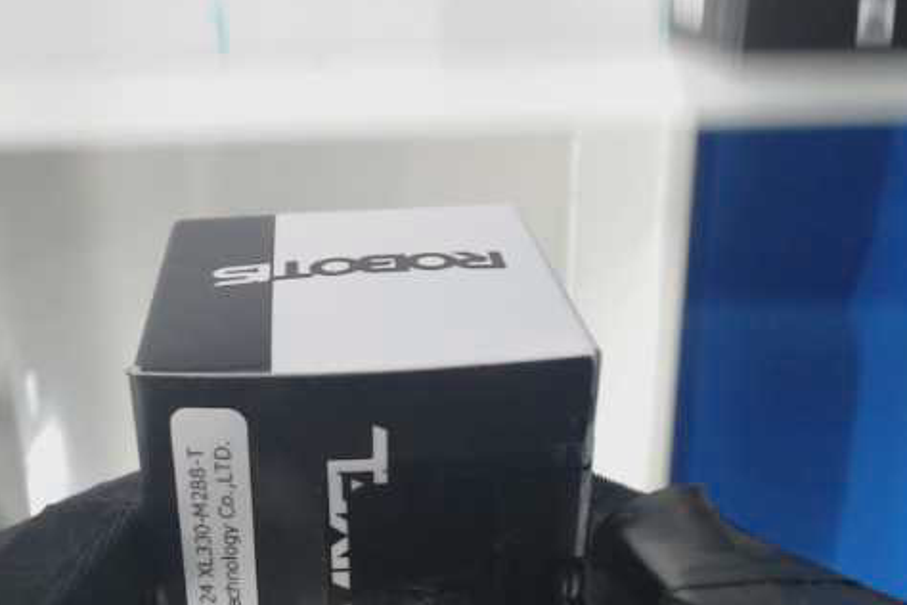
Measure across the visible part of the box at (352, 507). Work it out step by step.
Real size ≈ 4.6 cm
Edges: (149, 516), (583, 498)
Size in pixels = √((583 − 149)² + (516 − 498)²) = 434 px
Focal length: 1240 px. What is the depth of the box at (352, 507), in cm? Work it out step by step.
Depth = focal length × real size ÷ size in pixels = 1240 × 4.6 ÷ 434 = 13.1 cm
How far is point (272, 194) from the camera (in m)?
0.363
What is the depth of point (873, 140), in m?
0.352
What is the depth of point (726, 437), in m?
0.390
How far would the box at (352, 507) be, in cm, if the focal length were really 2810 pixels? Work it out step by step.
Depth = focal length × real size ÷ size in pixels = 2810 × 4.6 ÷ 434 = 29.8 cm
